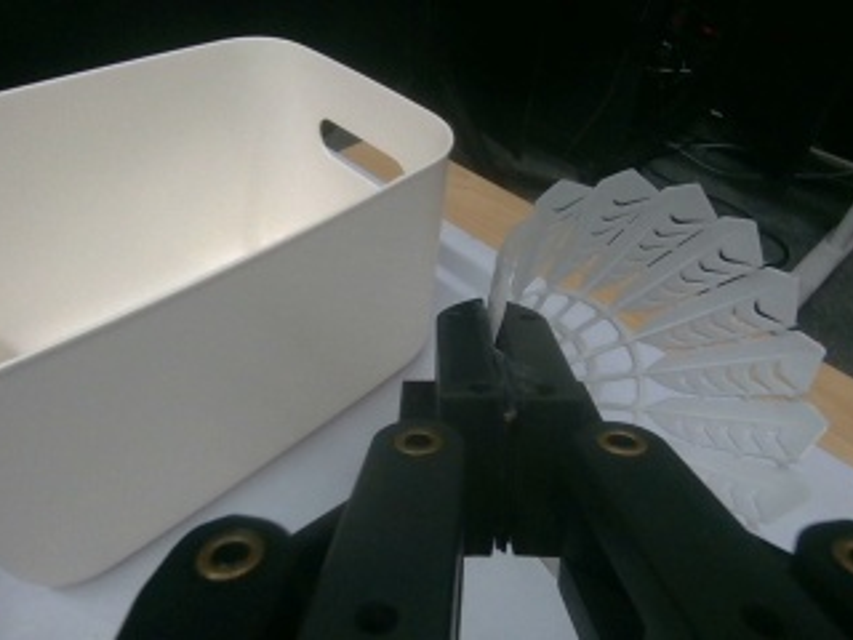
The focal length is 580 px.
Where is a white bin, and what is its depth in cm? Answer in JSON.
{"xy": [147, 276], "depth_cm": 37.9}
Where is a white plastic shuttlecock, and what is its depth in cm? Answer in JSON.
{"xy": [643, 276], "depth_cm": 14.8}
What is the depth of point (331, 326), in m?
0.266
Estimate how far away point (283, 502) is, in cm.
29.6
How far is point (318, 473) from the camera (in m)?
0.308
